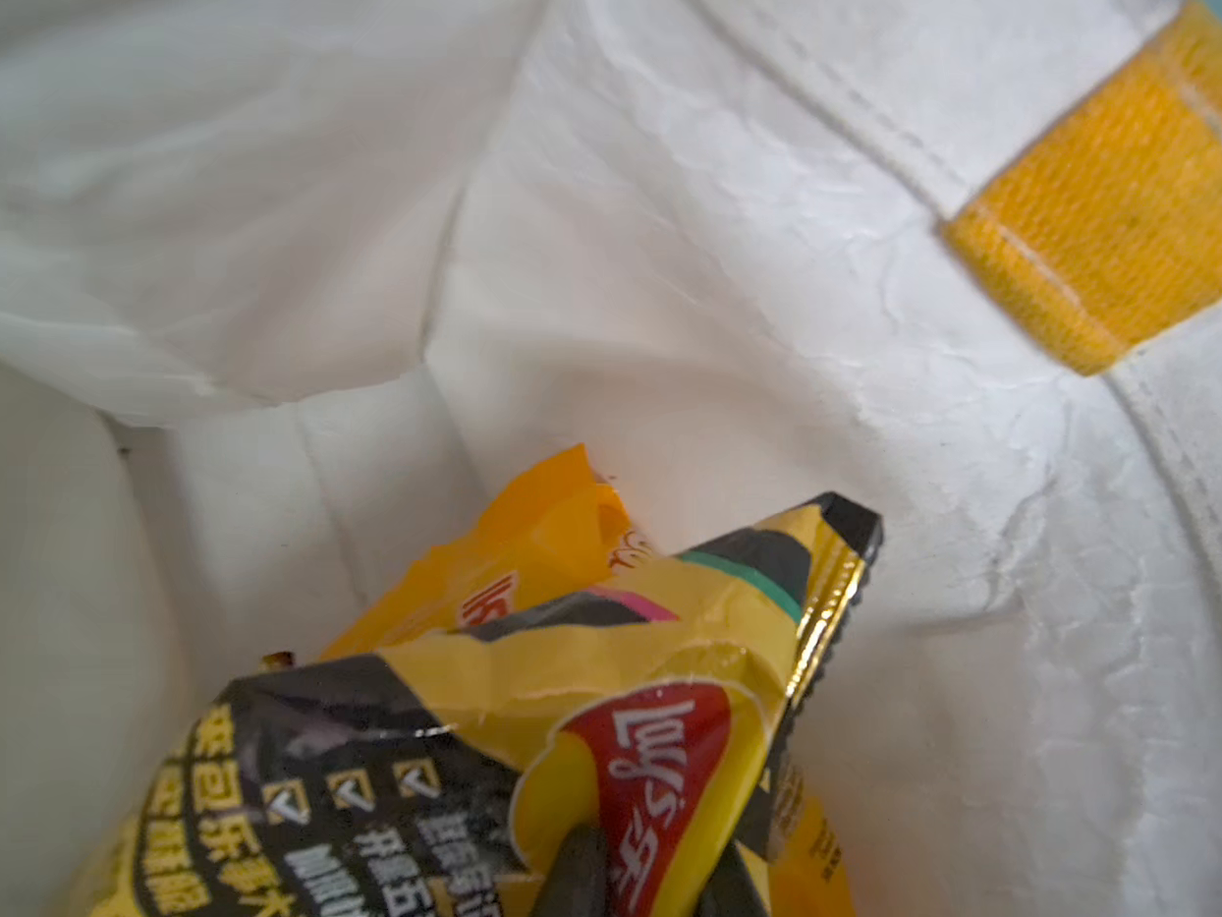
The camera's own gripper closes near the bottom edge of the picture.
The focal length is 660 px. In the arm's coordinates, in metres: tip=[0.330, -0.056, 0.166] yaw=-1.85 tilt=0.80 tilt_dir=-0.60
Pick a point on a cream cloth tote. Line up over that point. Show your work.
Cream cloth tote: at (744, 288)
Going straight down, the gripper lands at: (643, 872)
Offset right in the picture ~ 0.018 m
Offset up in the picture ~ 0.089 m
Picture right, in the arm's axes = (cos(yaw), sin(yaw)) = (cos(-1.85), sin(-1.85)) = (-0.276, -0.961)
Picture up, in the arm's axes = (-sin(yaw), cos(yaw)) = (0.961, -0.276)
Move = offset right * picture right + offset up * picture up = 0.018 * (-0.276, -0.961) + 0.089 * (0.961, -0.276) = (0.081, -0.042) m
Goal = tip + move = (0.330, -0.056) + (0.081, -0.042) = (0.411, -0.098) m
Length of the move = sqrt(0.081**2 + (-0.042)**2) = 0.091 m
Already lined up (within 0.02 m)? 0.091 >= 0.02, so no
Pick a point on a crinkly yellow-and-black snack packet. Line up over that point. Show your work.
Crinkly yellow-and-black snack packet: at (438, 748)
Going straight down, the gripper lands at: (643, 872)
Offset right in the picture ~ -0.030 m
Offset up in the picture ~ 0.016 m
Picture right, in the arm's axes = (cos(yaw), sin(yaw)) = (cos(-1.85), sin(-1.85)) = (-0.276, -0.961)
Picture up, in the arm's axes = (-sin(yaw), cos(yaw)) = (0.961, -0.276)
Move = offset right * picture right + offset up * picture up = -0.030 * (-0.276, -0.961) + 0.016 * (0.961, -0.276) = (0.024, 0.024) m
Goal = tip + move = (0.330, -0.056) + (0.024, 0.024) = (0.354, -0.032) m
Length of the move = sqrt(0.024**2 + 0.024**2) = 0.034 m
Already lined up (within 0.02 m)? 0.034 >= 0.02, so no
